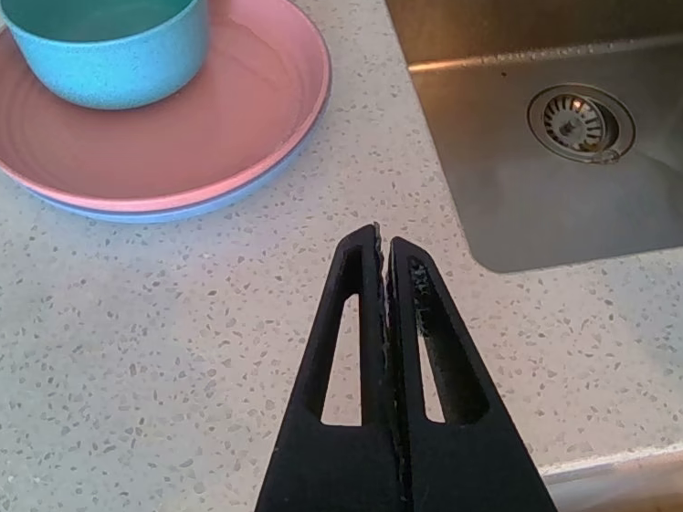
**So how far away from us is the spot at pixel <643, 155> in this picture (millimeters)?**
I'd estimate 620mm.

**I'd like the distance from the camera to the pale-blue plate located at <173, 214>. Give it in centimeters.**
The depth is 31.0cm.

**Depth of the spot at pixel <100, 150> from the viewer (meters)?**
0.345m, roughly.

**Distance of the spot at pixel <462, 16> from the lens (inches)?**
That's 25.4in.

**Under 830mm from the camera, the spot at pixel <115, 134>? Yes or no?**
yes

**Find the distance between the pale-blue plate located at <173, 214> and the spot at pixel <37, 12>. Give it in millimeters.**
I get 154mm.

